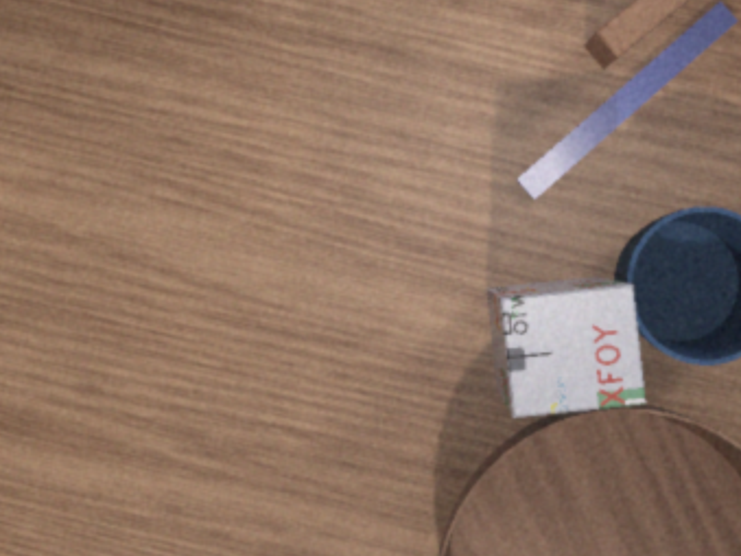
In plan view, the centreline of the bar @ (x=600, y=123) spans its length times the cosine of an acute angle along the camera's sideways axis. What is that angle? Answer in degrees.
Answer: 41 degrees
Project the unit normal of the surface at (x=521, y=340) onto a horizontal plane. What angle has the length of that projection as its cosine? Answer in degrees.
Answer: 90 degrees
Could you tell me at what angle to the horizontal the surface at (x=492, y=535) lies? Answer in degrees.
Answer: 0 degrees
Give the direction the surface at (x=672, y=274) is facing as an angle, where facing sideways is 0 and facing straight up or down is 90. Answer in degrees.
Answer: 90 degrees
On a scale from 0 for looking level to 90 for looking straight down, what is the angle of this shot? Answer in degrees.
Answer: 88 degrees
